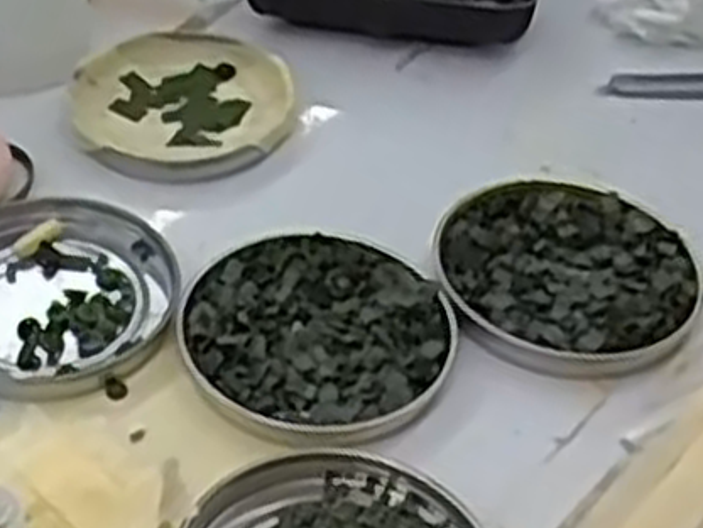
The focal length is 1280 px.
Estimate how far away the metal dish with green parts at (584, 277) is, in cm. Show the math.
Edges: (437, 274), (701, 276)
Actual span: about 8.1 cm
Span in pixels = sqrt((701 - 437)^2 + (276 - 274)^2) = 264 px
Distance = focal length * actual span / span in pixels = 1280 * 8.1 / 264 = 39.3 cm
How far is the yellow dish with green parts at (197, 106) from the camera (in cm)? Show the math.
Edges: (69, 106), (297, 106)
Actual span: about 8.3 cm
Span in pixels = 297 - 69 = 228 px
Distance = focal length * actual span / span in pixels = 1280 * 8.3 / 228 = 46.6 cm
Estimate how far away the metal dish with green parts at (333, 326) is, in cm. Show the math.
Edges: (178, 338), (458, 338)
Actual span: about 8.2 cm
Span in pixels = 458 - 178 = 280 px
Distance = focal length * actual span / span in pixels = 1280 * 8.2 / 280 = 37.5 cm
